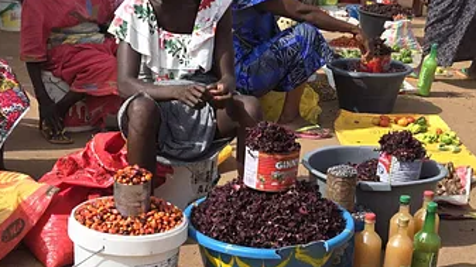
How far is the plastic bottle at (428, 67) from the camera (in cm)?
617.2
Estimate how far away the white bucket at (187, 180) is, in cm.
397.7
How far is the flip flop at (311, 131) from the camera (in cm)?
541.6
